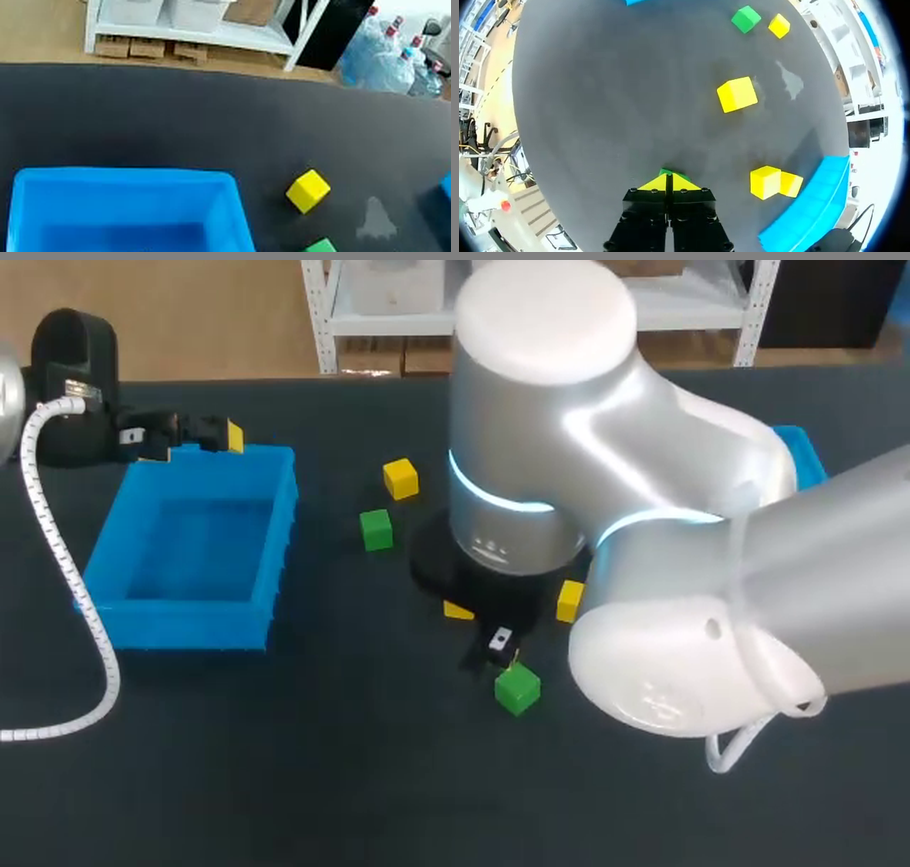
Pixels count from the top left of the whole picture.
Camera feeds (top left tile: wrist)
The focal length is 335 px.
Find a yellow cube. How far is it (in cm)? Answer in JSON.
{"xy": [307, 191], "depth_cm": 34.6}
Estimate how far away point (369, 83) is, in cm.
187.2
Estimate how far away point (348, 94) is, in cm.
56.4
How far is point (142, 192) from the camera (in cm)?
23.8
